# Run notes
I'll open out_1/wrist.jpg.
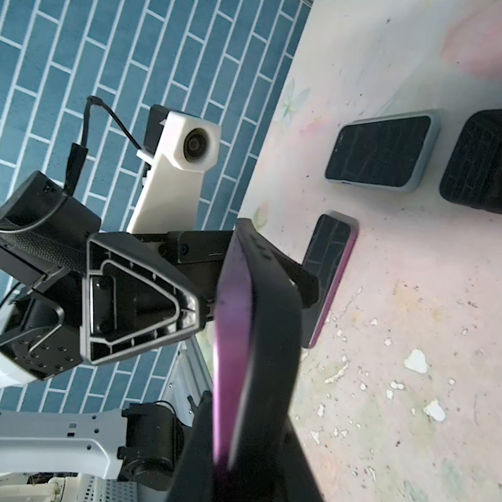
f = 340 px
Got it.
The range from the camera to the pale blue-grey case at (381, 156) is 0.371 m.
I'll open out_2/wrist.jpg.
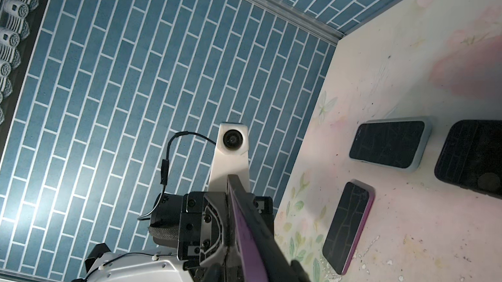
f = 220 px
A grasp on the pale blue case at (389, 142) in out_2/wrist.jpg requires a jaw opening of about 0.078 m.
